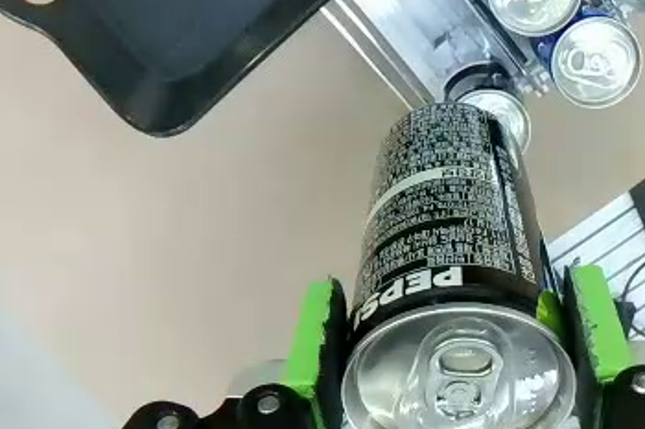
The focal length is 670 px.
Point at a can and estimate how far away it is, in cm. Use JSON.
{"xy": [456, 376], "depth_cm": 12.7}
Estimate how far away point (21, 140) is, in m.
0.548
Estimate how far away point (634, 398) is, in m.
0.098
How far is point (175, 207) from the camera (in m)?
0.557
